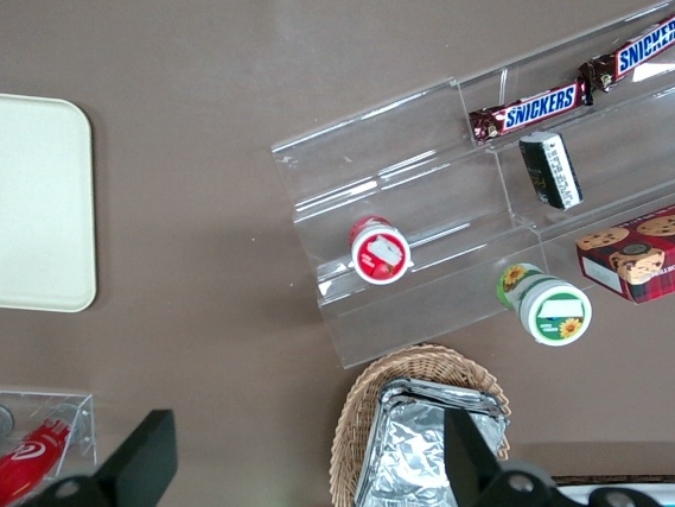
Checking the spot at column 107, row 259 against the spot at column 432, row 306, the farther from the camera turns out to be the spot at column 107, row 259.
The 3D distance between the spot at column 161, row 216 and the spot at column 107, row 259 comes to 0.09 metres.
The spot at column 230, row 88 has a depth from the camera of 0.53 metres.
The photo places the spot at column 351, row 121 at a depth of 0.54 metres.
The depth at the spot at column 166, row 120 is 0.54 metres.
